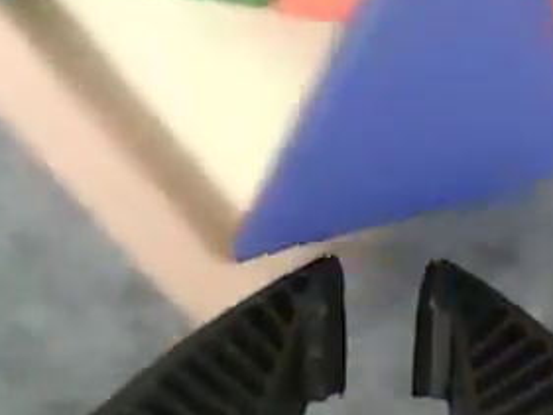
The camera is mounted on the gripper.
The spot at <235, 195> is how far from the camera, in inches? Estimated at 5.2 inches.
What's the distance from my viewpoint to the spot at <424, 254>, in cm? Roughly 13.2 centimeters from the viewpoint.
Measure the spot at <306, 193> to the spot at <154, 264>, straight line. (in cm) Estimated: 3.0 centimeters.
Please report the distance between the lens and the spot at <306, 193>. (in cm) Roughly 10.9 centimeters from the viewpoint.
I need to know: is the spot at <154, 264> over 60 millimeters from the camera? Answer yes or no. Yes.
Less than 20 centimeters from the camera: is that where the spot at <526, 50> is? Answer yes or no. Yes.
